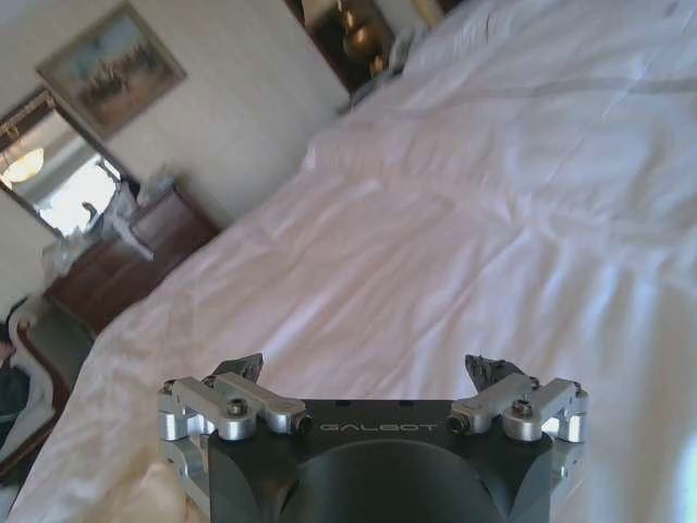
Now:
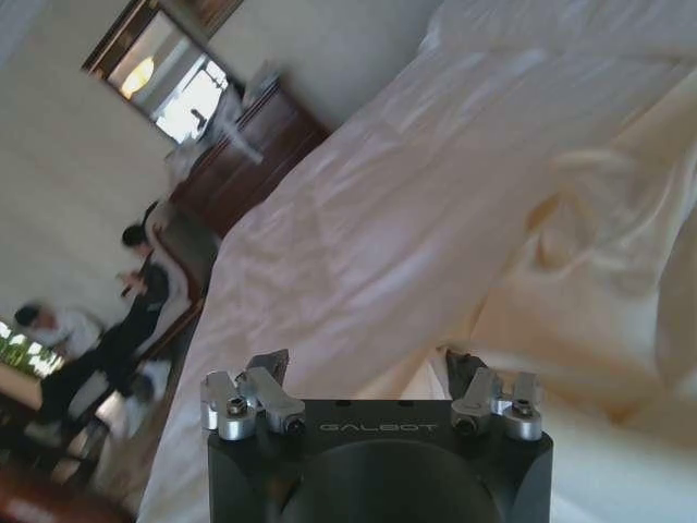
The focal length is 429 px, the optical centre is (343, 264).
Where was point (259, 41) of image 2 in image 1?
[158, 146]
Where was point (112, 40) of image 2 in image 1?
[2, 132]
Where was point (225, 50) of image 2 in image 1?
[121, 151]
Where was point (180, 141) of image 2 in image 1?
[65, 233]
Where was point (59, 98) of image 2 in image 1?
out of view
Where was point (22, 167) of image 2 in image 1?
out of view
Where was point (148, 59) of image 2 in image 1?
[38, 152]
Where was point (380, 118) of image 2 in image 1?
[259, 225]
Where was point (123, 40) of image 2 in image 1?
[12, 133]
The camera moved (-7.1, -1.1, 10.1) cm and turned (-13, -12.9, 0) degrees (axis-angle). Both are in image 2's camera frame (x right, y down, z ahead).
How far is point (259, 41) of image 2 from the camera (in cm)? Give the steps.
Same point in image 1: (158, 146)
Lens distortion: small
Corrected for the turn = (158, 146) rotated by (13, 12.9, 0) degrees = (253, 45)
Disparity in x = 253 - 259 = -6 px, too small to triangulate
Depth by eye ~ 311.4 cm
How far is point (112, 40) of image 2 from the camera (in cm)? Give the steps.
Same point in image 1: (2, 132)
Lens distortion: small
Corrected for the turn = (2, 132) rotated by (13, 12.9, 0) degrees = (115, 44)
Disparity in y = 44 - 40 = 4 px, too small to triangulate
Depth by eye ~ 295.8 cm
